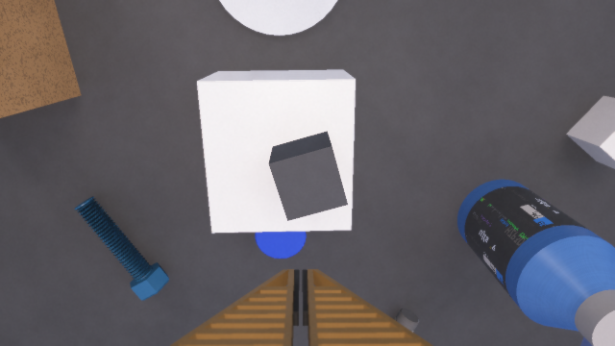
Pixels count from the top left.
Seen from the camera, which is farther off, the box seen at (x=263, y=125) or the bolt seen at (x=124, y=250)?

The bolt

Guess how far point (x=229, y=234) is from the lens. In mm, please.

About 317 mm

How far does the camera sit from point (x=384, y=283) in mm?

About 336 mm

Depth of the bottle seen at (x=543, y=259) from the viewer in mm?

About 221 mm

Using depth, how far is the box seen at (x=263, y=125) from the block seen at (x=307, y=176) in mm?

About 45 mm

So how far away from us is the block seen at (x=307, y=176) in this picture in mm?

About 201 mm

What's the camera depth reading for point (x=90, y=316) in mm?

About 340 mm

